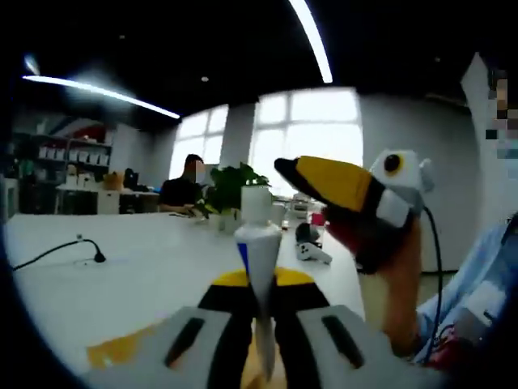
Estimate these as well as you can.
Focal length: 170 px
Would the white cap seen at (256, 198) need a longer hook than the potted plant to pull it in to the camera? No
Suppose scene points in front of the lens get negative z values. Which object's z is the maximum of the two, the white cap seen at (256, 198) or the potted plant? The white cap
